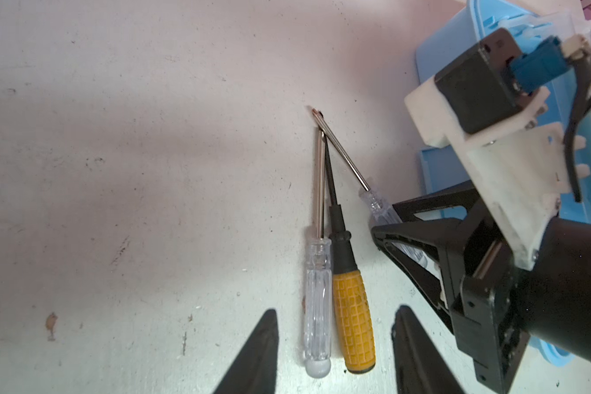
The distance from the fingertips to the yellow-handled screwdriver at (347, 283) is 9.8 cm.
